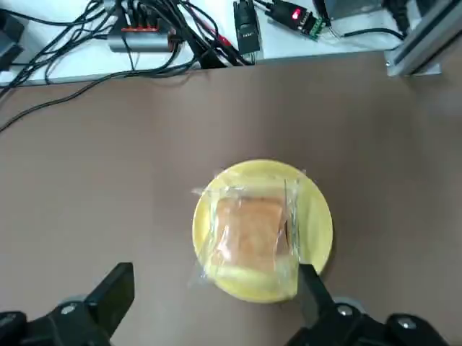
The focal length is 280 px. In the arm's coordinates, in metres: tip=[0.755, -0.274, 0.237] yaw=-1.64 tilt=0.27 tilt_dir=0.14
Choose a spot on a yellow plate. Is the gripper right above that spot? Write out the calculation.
Yellow plate: at (323, 216)
Spot straight below the gripper: (235, 241)
Gap right in the image ≈ 0.113 m
Gap up in the image ≈ 0.028 m
Image right, in the arm's axes = (cos(yaw), sin(yaw)) = (cos(-1.64), sin(-1.64)) = (-0.069, -0.998)
Image up, in the arm's axes = (-sin(yaw), cos(yaw)) = (0.998, -0.069)
Move = gap right · image right + gap up · image up = 0.113 · (-0.069, -0.998) + 0.028 · (0.998, -0.069) = (0.020, -0.115) m
Goal = tip + move = (0.755, -0.274) + (0.020, -0.115) = (0.775, -0.389) m
Distance to move = √(0.020² + (-0.115)²) = 0.117 m
Lined up (within 0.02 m)? 0.117 ≥ 0.02, so no
